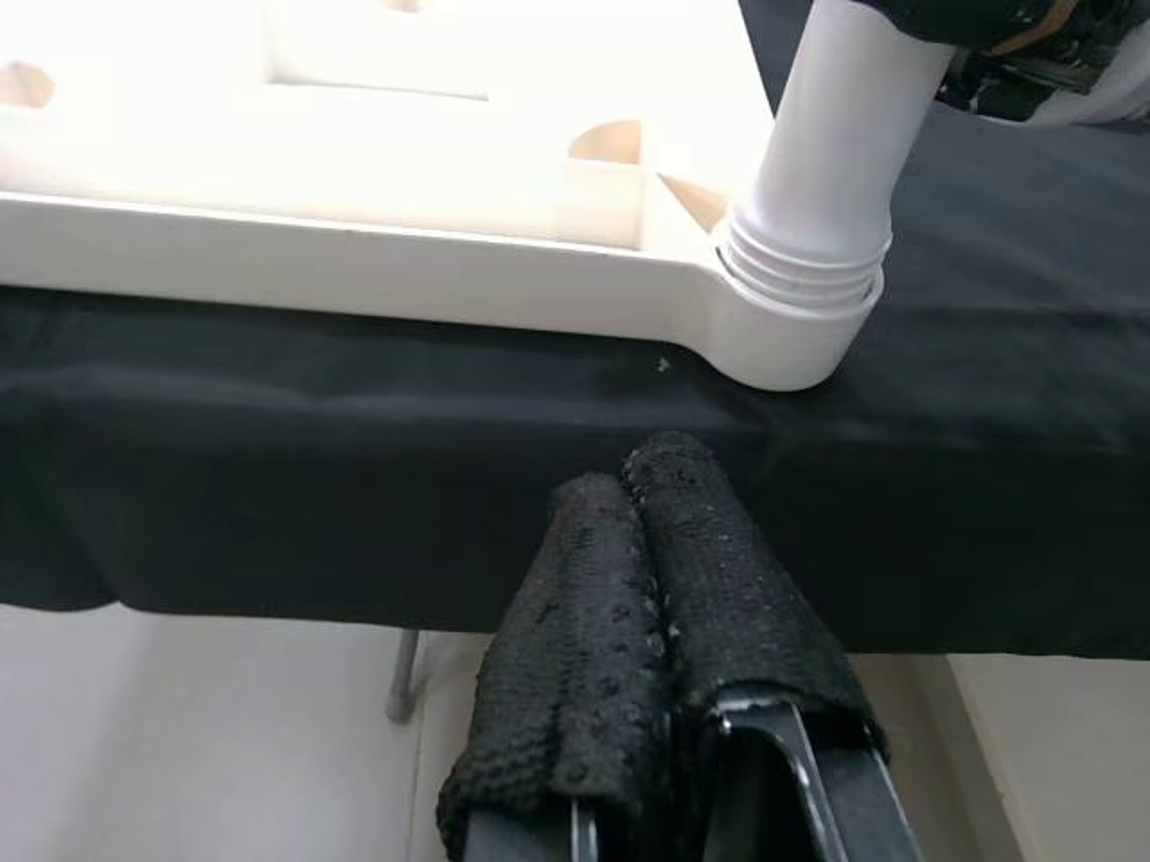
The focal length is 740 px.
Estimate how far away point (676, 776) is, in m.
0.058
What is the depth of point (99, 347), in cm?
25.3
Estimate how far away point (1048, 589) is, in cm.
29.7
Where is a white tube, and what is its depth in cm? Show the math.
Position in the image: (804, 241)
Edges: (759, 171), (888, 222)
Size in pixels = √((888 - 759)² + (222 - 171)²) = 139 px
Real size ≈ 4.4 cm
Depth = focal length · real size / size in pixels = 740 · 4.4 / 139 = 23.4 cm
